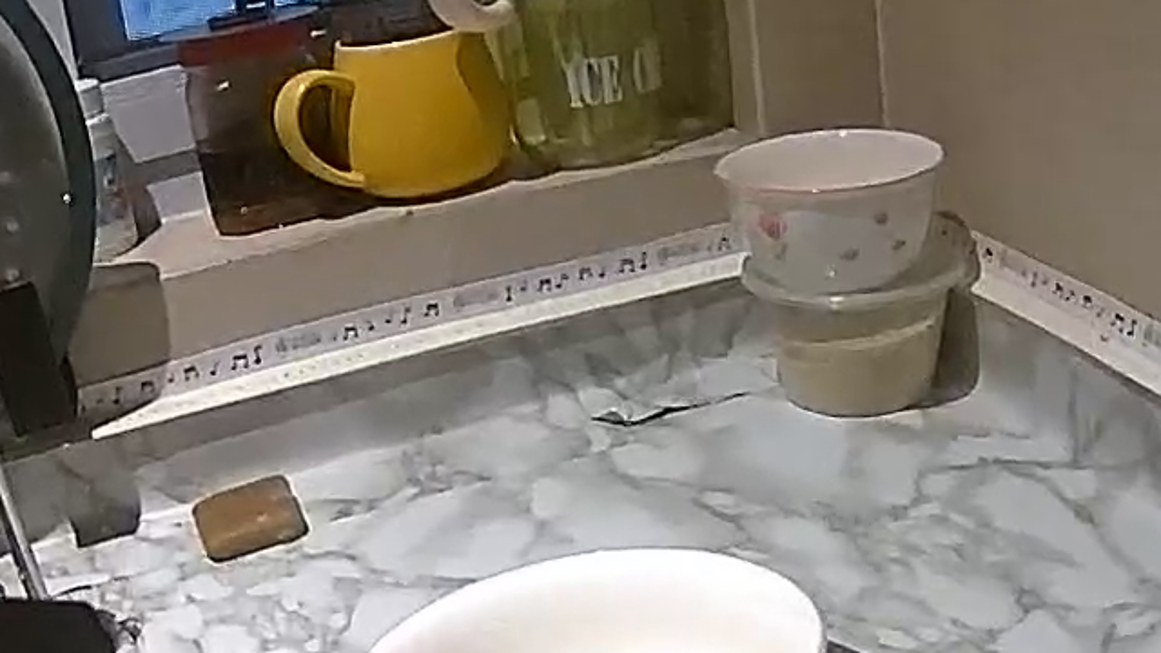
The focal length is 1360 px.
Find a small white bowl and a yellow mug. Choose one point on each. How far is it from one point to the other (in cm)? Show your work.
Small white bowl: pixel (833, 213), depth ≈ 61.3 cm
Yellow mug: pixel (419, 106), depth ≈ 65.4 cm
Offset across the image ≈ 20.9 cm
Depth offset = 65.4 - 61.3 = 4.1 cm
Total distance = sqrt(offset across the image^2 + depth offset^2) = sqrt(20.9^2 + 4.1^2) = 21.3 cm
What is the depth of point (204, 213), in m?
0.72
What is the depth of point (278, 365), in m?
0.68
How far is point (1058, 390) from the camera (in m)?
0.63
